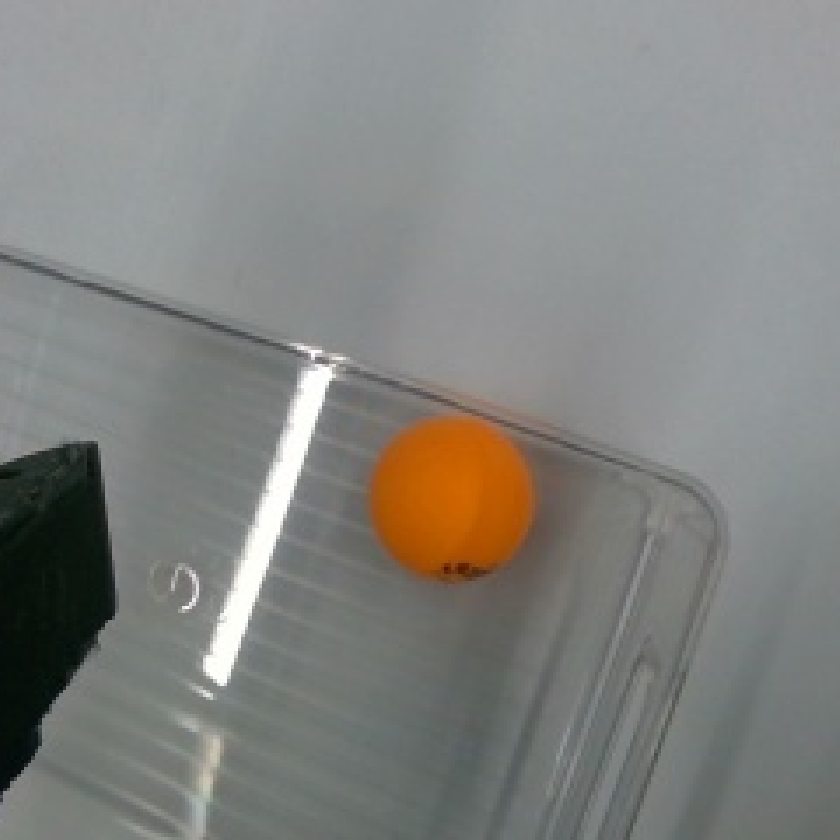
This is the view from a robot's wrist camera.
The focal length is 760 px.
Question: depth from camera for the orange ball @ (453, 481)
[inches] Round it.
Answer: About 7 in from the camera.

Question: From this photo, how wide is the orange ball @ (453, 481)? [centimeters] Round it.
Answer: About 4 cm, judging by the image.

